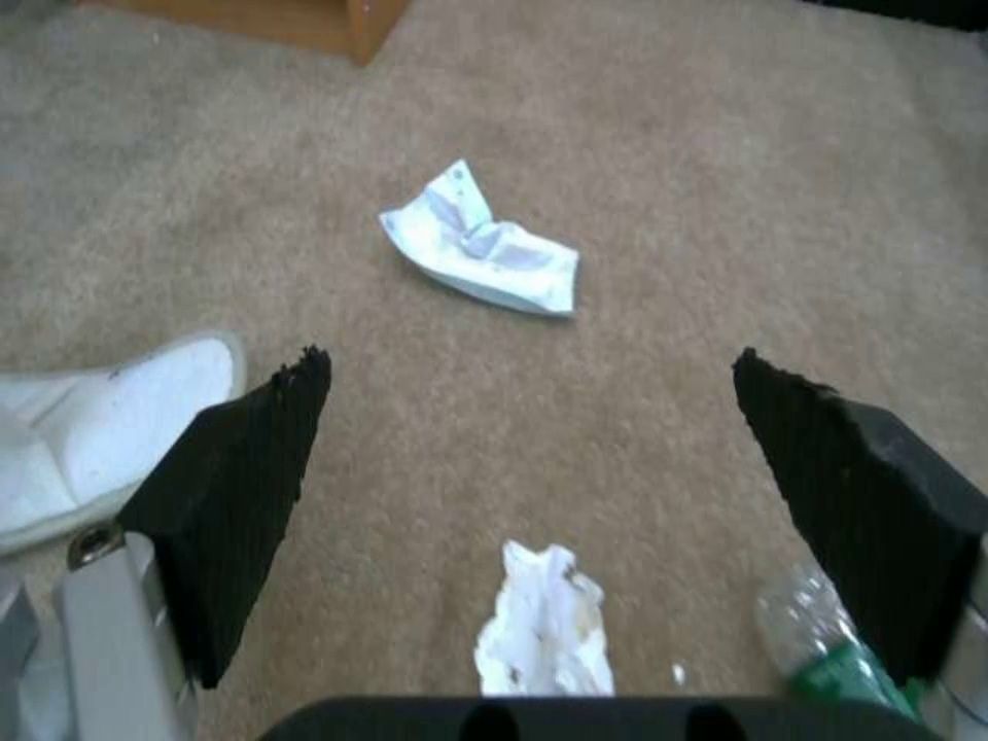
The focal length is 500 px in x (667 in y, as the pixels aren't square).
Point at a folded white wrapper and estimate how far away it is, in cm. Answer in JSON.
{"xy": [484, 242], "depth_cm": 38.9}
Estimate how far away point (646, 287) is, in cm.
41.8
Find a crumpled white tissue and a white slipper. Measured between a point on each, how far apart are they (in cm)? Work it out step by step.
Crumpled white tissue: pixel (545, 629), depth ≈ 27.3 cm
White slipper: pixel (113, 421), depth ≈ 28.4 cm
Difference across the image ≈ 25.9 cm
Depth difference = 28.4 - 27.3 = 1.1 cm
Distance = sqrt(difference across the image^2 + depth difference^2) = sqrt(25.9^2 + 1.1^2) = 25.9 cm
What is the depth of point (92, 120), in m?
0.48
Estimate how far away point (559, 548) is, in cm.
29.8
